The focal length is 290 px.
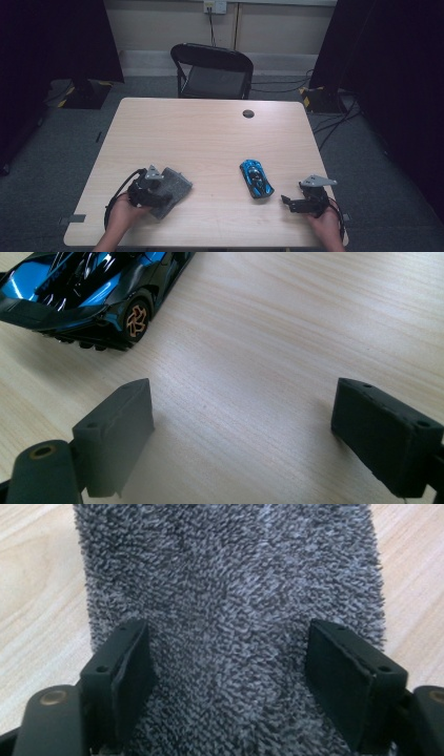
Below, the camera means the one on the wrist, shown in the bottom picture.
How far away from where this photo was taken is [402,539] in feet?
0.457

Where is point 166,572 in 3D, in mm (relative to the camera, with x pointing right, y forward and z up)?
(-18, 92, 19)

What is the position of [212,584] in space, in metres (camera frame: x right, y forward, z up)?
(-0.003, 0.093, 0.015)

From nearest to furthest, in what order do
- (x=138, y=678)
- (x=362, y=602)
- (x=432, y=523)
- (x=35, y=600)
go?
(x=138, y=678) → (x=362, y=602) → (x=35, y=600) → (x=432, y=523)

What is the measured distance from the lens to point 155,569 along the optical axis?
0.092 metres

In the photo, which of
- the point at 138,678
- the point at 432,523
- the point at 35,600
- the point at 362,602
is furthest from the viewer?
the point at 432,523

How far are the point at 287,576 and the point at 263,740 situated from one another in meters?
0.052

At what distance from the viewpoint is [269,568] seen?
9.5cm

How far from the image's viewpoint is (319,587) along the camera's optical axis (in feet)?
0.321

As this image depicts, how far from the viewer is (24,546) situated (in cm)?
12.7

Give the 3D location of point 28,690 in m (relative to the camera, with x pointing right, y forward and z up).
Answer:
(-0.079, 0.111, -0.025)

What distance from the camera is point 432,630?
12.8cm

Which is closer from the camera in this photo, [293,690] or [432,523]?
[293,690]

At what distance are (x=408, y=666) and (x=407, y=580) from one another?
3.9 centimetres

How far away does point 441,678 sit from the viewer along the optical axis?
0.123 metres

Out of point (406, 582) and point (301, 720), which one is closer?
point (301, 720)

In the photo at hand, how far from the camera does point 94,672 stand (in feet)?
0.207

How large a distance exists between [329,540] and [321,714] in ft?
0.184

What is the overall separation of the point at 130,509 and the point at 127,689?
0.056m

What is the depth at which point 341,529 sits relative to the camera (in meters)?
0.098

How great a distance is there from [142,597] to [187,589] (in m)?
0.015

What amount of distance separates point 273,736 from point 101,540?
0.262 feet

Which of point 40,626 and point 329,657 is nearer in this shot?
point 329,657
